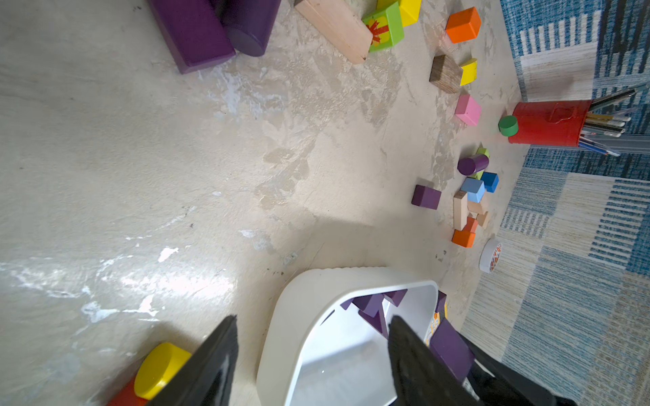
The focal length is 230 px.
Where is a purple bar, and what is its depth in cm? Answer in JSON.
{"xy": [190, 27], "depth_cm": 12.2}
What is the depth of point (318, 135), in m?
0.214
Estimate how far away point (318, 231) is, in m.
0.241
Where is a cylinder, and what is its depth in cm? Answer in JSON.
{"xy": [249, 16], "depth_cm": 13.1}
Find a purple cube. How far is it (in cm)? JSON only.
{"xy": [425, 195], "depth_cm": 33.4}
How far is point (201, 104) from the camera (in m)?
0.152
